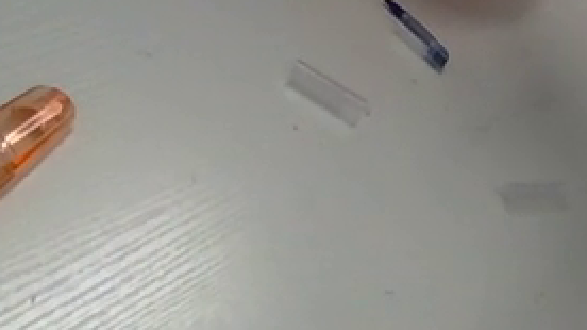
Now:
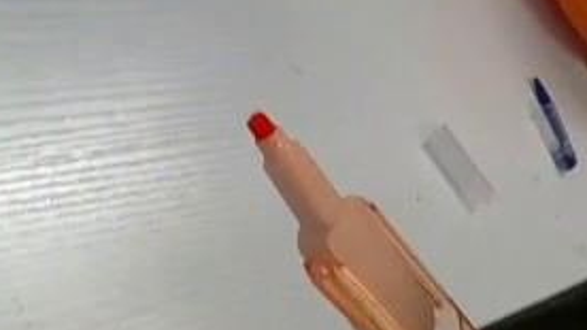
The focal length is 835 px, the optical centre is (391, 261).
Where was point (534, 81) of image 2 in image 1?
[386, 1]
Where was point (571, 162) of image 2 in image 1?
[443, 59]
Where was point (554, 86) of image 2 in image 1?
[408, 0]
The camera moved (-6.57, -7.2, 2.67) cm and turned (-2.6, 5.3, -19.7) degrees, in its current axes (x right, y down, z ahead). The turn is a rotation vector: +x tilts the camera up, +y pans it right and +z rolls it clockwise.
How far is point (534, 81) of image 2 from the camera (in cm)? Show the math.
Match in image 1: (386, 1)
Lens distortion: small
Corrected for the turn = (386, 1) rotated by (2.6, -5.3, 19.7) degrees = (405, -40)
Shift in x = 405 - 534 = -129 px
Pixels from centre = 405 - 391 = 14 px
Depth = (focal length · move right - pixels from centre · move ahead) / shift = (835 · (-6.57) - 14 · 2.67) / (-129) = (-5485.95 - 37.38) / (-129) = -5523.33 / (-129) = 42.8 cm
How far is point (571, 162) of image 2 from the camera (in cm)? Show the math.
Match in image 1: (443, 59)
Lens distortion: small
Corrected for the turn = (443, 59) rotated by (2.6, -5.3, 19.7) degrees = (439, 37)
Shift in x = 439 - 571 = -132 px
Pixels from centre = 439 - 391 = 48 px
Depth = (focal length · move right - pixels from centre · move ahead) / shift = (835 · (-6.57) - 48 · 2.67) / (-132) = (-5485.95 - 128.16) / (-132) = -5614.11 / (-132) = 42.5 cm
